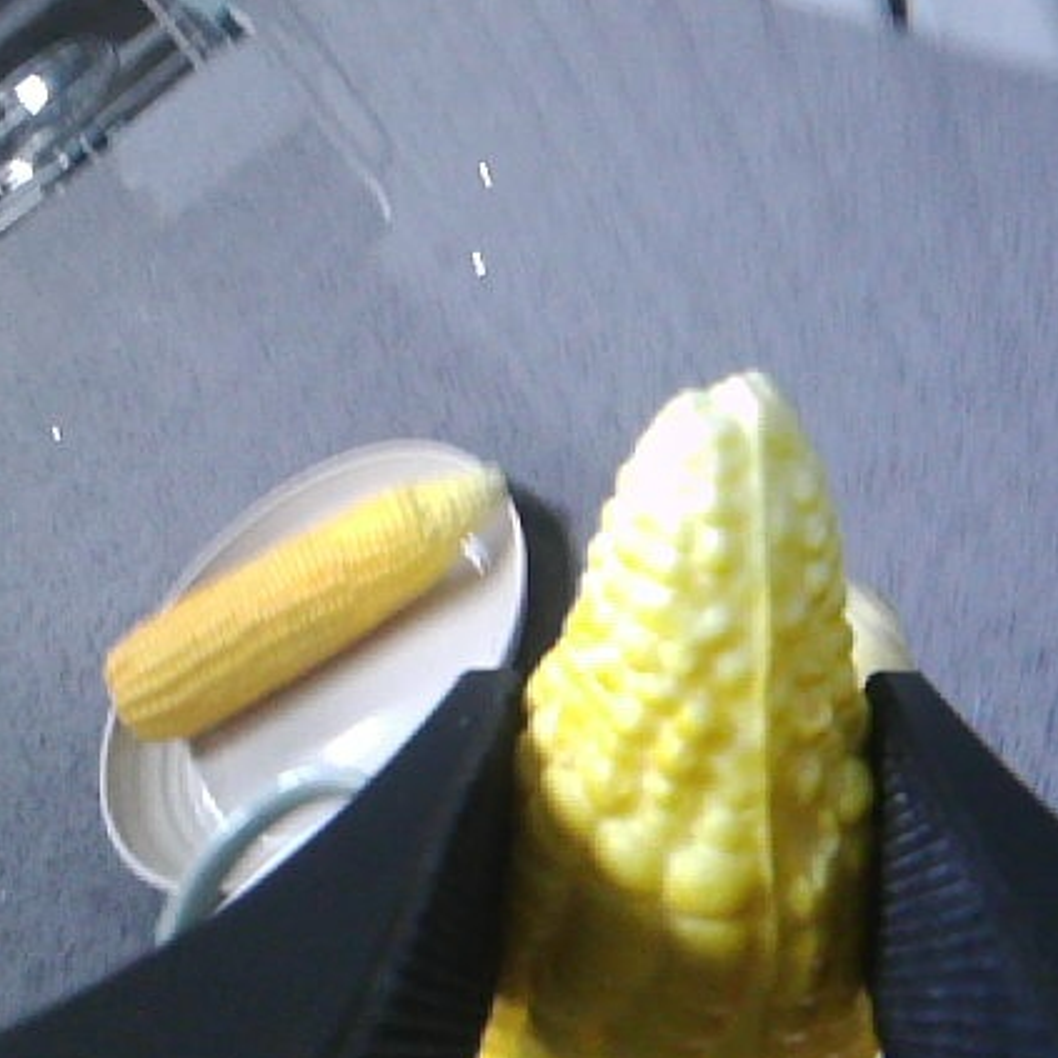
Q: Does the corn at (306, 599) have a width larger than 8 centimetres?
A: no
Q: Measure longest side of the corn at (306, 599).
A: 17.6 centimetres
